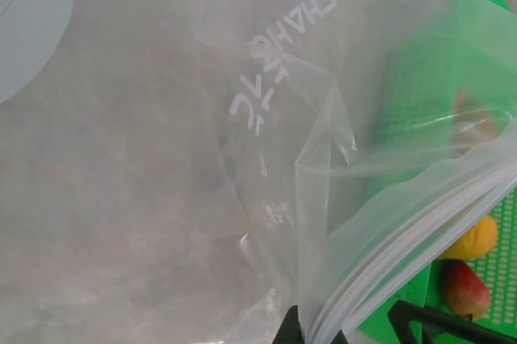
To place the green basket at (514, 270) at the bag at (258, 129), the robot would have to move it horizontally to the left in the image.
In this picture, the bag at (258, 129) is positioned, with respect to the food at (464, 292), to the left.
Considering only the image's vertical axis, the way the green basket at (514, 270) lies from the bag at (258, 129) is down.
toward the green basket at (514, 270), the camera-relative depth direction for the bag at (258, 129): farther
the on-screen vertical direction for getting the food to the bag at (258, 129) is up
